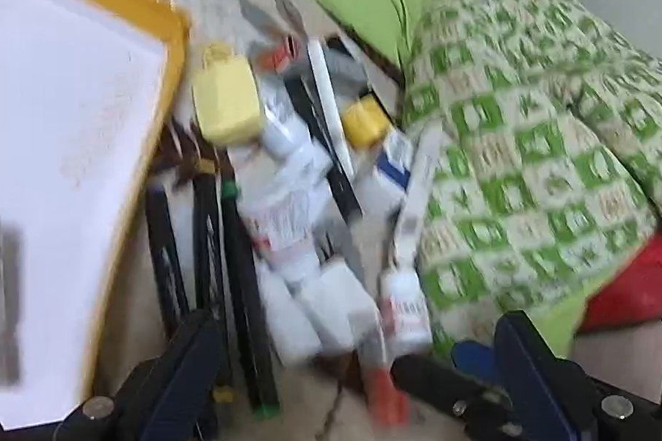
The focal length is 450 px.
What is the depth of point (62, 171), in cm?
21.9
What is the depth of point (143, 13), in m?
0.288
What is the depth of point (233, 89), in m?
0.300
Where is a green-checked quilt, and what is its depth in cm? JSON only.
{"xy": [568, 168], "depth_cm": 37.1}
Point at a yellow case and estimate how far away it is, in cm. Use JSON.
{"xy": [227, 98], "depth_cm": 29.8}
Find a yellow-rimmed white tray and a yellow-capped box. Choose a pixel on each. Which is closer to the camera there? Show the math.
Yellow-rimmed white tray: at (17, 109), depth ≈ 21.3 cm
Yellow-capped box: at (370, 131), depth ≈ 39.1 cm
Comparison: 21.3 < 39.1
Closer to the camera: yellow-rimmed white tray
